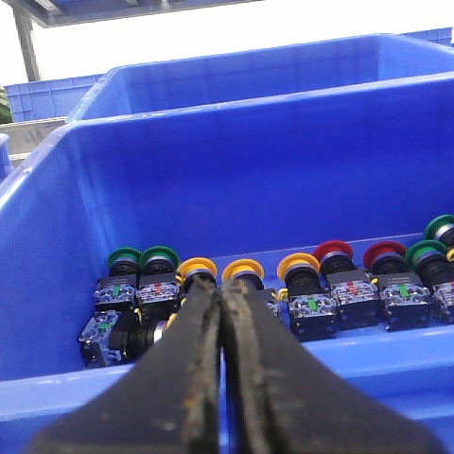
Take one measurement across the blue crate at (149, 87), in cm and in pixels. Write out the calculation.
Real span ≈ 42.9 cm
Edge pixels: (86, 95), (450, 49)
Span in the image = √((450 - 86)² + (95 - 49)²) = 367 px
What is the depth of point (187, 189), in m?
0.448
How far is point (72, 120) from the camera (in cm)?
44.9
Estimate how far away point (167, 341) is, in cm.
8.8
